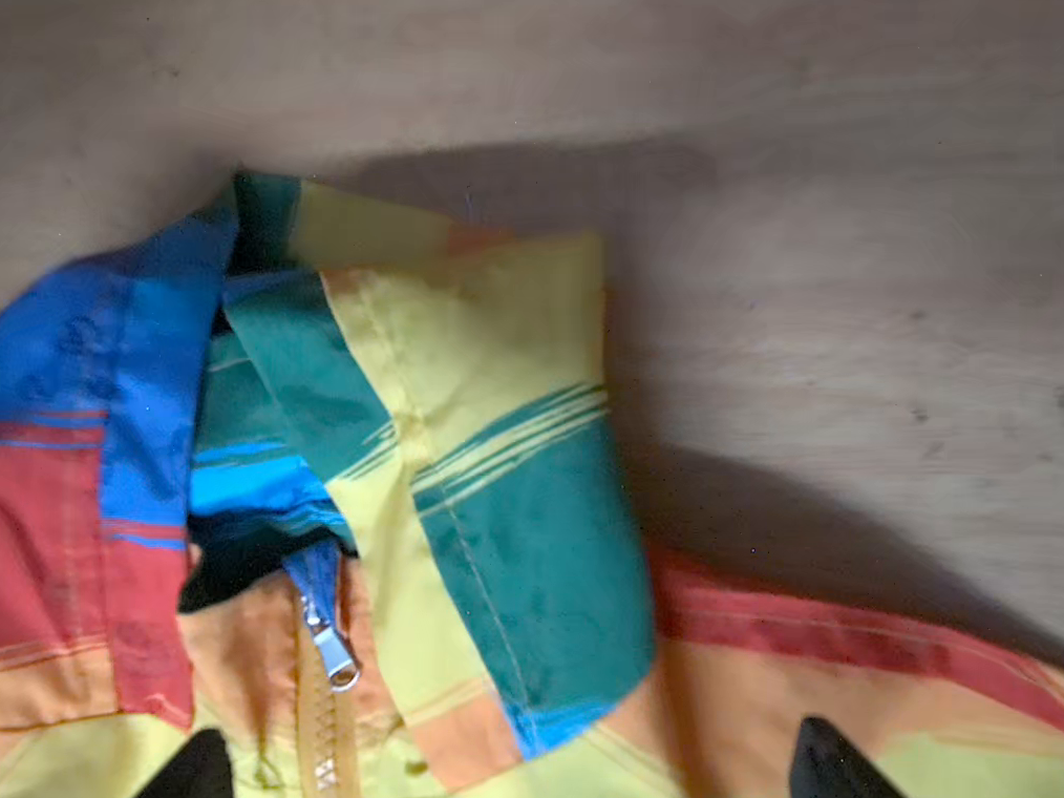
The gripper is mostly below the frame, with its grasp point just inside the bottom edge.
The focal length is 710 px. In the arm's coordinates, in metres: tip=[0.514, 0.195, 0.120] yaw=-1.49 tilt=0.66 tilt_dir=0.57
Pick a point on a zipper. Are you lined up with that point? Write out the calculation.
Zipper: pixel (331, 670)
Spot straight below the gripper: (587, 646)
Error right in the picture ≈ -0.070 m
Error up in the picture ≈ -0.014 m
Picture right, in the arm's axes = (cos(yaw), sin(yaw)) = (cos(-1.49), sin(-1.49)) = (0.081, -0.997)
Picture up, in the arm's axes = (-sin(yaw), cos(yaw)) = (0.997, 0.081)
Move = error right * picture right + error up * picture up = -0.070 * (0.081, -0.997) + (-0.014) * (0.997, 0.081) = (-0.020, 0.069) m
New position = tip + move = (0.514, 0.195) + (-0.020, 0.069) = (0.494, 0.264) m
Length of the move = sqrt((-0.020)^2 + 0.069^2) = 0.072 m
Lined up (within 0.02 m)? 0.072 >= 0.02, so no
